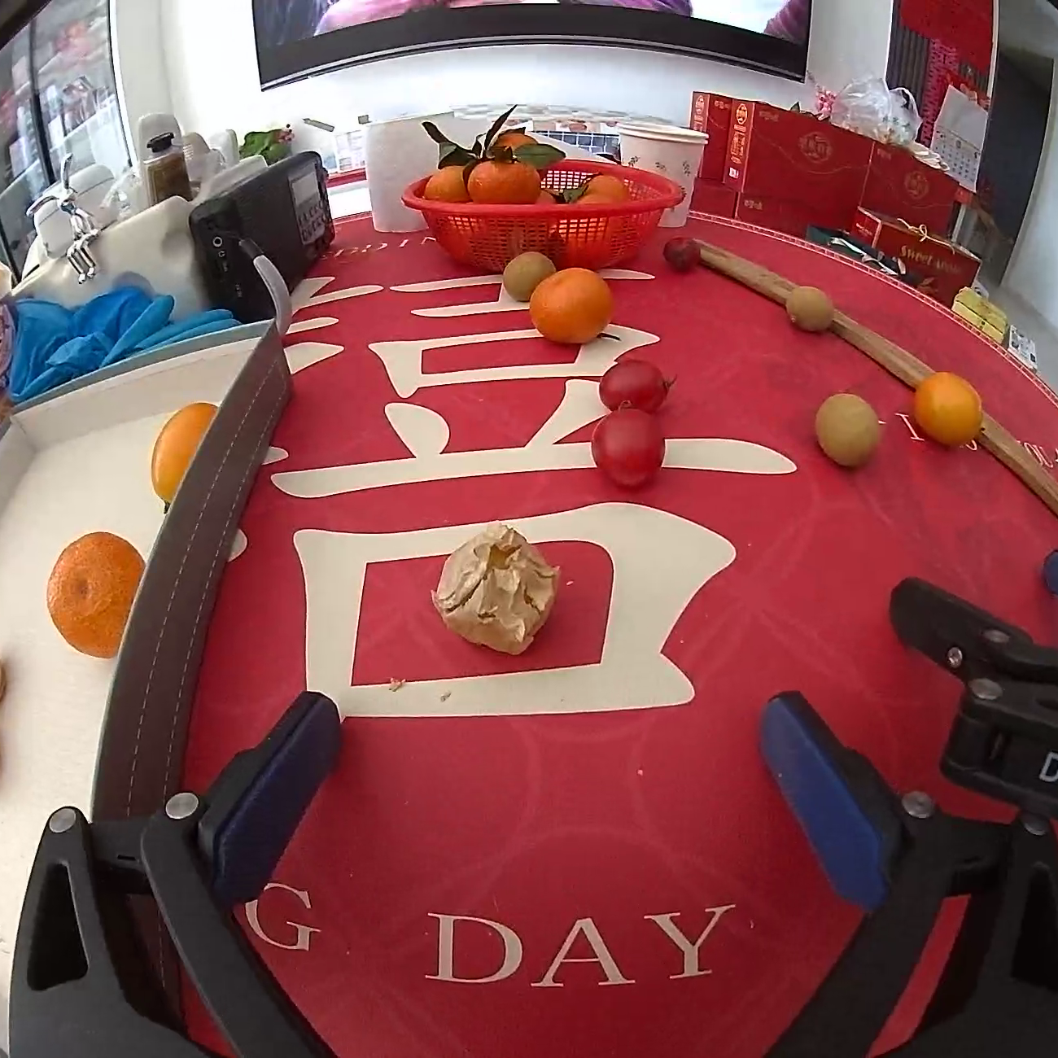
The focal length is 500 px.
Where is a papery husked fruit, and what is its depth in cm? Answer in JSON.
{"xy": [496, 599], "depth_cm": 10.4}
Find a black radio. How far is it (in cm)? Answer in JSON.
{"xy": [264, 233], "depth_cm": 20.9}
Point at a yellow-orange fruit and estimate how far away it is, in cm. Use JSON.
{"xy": [946, 408], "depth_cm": 15.9}
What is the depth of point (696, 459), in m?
0.165
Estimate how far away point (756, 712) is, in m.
0.113
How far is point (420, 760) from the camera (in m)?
0.107
